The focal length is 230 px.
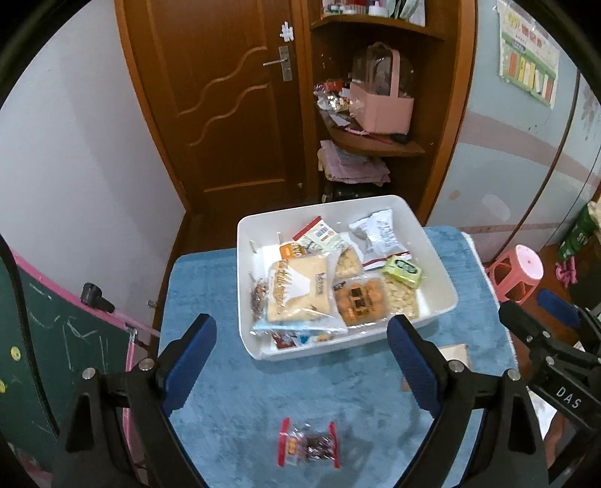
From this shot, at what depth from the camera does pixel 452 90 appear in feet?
1.25

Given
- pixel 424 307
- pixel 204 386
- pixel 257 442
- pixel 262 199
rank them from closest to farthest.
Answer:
pixel 257 442 < pixel 204 386 < pixel 424 307 < pixel 262 199

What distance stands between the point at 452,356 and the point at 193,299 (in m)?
0.47

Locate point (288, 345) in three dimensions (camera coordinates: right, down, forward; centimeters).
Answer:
(-1.4, 13.3, 32.1)

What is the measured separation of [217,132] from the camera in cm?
107.3

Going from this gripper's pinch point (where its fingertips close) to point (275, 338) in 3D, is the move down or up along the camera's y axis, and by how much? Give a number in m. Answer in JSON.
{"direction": "down", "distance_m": 0.089}

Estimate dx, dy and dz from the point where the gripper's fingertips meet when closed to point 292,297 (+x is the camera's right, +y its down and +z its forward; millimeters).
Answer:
(-8, 25, 197)

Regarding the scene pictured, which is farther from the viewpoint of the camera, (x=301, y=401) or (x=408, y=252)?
(x=408, y=252)

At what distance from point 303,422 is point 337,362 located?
0.11 metres

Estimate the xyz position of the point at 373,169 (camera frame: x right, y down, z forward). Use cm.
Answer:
(33.2, -37.8, 93.5)

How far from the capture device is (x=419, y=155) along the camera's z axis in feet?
2.07

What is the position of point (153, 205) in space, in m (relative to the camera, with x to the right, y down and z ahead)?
(-0.796, -0.270, 1.079)

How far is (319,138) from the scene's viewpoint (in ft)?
3.72

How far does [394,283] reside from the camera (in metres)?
0.36

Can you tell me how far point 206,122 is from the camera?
1016mm

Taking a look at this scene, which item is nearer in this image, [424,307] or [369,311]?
[369,311]

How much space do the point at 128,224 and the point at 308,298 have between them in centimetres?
99.4

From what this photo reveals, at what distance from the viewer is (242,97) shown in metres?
0.93

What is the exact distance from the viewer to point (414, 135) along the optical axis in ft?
2.13

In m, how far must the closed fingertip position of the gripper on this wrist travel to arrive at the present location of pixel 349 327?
0.20

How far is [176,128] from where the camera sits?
1008 mm

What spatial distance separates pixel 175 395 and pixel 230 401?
29.3 centimetres

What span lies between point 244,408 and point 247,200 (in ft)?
4.43

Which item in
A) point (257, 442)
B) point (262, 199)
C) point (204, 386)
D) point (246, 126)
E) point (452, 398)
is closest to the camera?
point (452, 398)

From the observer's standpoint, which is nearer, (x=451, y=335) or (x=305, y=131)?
(x=451, y=335)

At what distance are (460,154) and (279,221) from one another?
2.071 feet

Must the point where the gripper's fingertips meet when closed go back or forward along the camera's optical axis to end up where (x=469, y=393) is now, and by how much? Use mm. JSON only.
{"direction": "back", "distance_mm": 81}
